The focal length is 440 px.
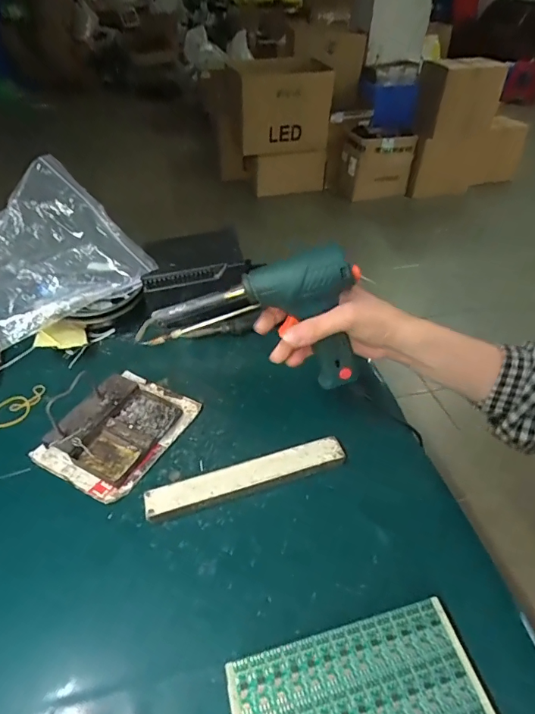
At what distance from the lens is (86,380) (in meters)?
0.561

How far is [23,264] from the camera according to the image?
1.942ft

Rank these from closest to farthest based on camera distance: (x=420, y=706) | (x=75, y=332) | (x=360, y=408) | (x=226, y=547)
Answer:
(x=420, y=706)
(x=226, y=547)
(x=360, y=408)
(x=75, y=332)

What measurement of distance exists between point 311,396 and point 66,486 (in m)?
0.279

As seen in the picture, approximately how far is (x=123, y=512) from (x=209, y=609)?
4.89 inches

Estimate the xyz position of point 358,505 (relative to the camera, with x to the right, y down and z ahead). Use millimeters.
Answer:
(88, 144, 424)

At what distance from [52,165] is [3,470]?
400mm

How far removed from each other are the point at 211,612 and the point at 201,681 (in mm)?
45

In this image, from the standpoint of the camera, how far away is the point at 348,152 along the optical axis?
2.515m

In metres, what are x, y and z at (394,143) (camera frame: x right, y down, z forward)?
(0.729, -1.226, 2.516)

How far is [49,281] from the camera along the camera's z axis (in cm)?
56.8

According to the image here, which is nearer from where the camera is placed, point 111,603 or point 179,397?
point 111,603

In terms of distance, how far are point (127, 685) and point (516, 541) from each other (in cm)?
105.3

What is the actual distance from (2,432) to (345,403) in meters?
0.387

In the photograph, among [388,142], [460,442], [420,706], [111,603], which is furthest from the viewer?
[388,142]

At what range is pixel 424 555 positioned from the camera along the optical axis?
0.386 metres

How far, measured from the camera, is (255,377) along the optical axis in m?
0.545

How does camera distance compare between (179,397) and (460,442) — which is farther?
(460,442)

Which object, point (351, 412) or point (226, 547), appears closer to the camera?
point (226, 547)

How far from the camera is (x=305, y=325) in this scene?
384 millimetres

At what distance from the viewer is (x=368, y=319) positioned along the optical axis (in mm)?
377

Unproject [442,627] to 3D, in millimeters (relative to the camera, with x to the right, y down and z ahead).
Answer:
(129, 200, 323)

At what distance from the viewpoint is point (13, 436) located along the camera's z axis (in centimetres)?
48.6
